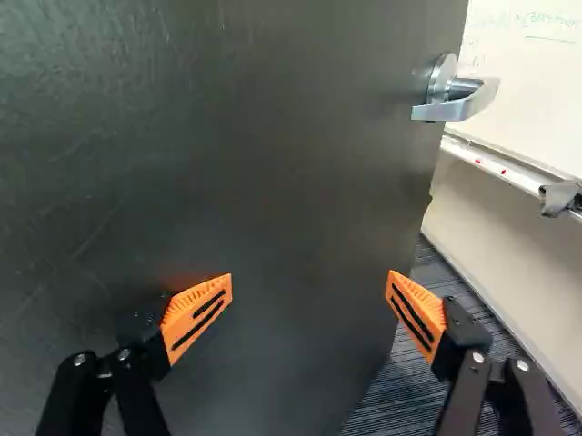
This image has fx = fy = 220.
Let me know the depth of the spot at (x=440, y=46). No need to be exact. 29 cm.
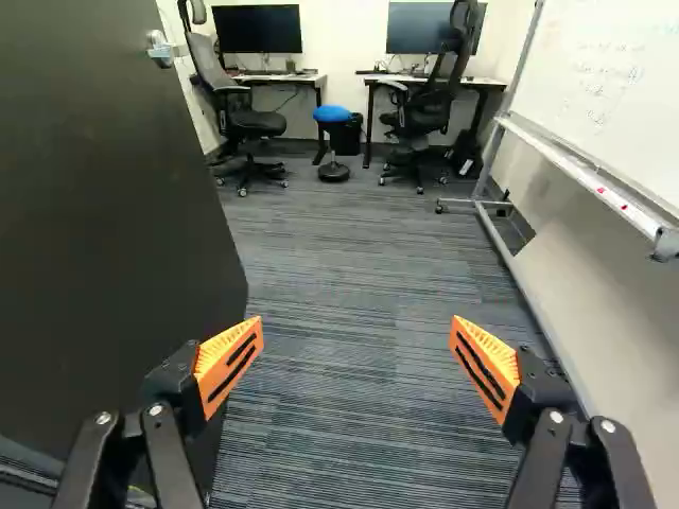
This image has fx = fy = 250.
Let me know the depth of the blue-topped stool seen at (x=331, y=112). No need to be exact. 206 cm.
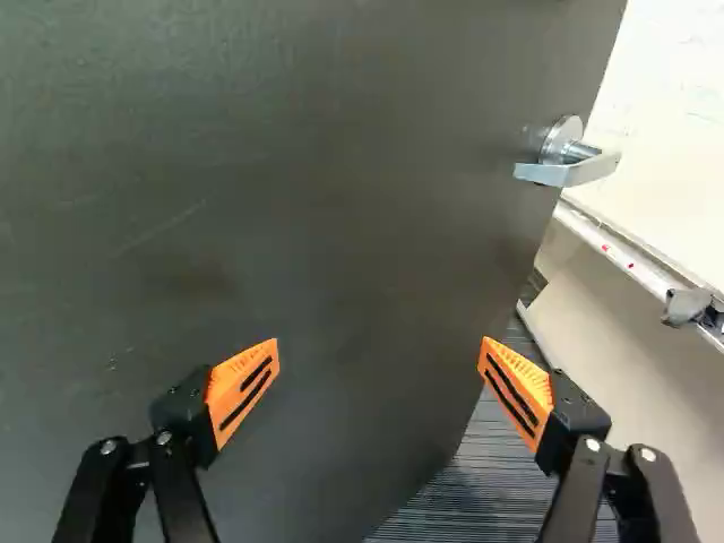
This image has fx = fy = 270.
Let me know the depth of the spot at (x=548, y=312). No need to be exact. 138 cm.
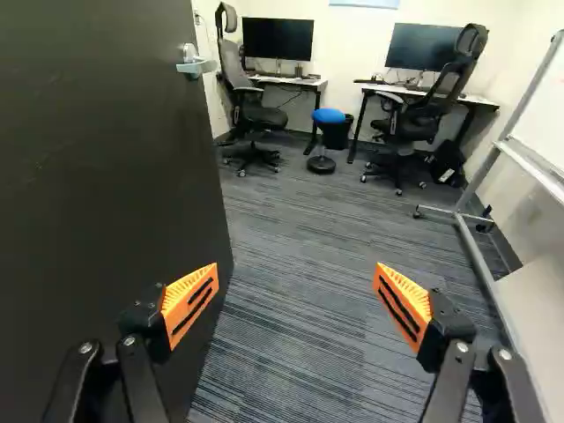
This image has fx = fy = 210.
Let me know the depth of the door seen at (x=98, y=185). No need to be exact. 33 cm.
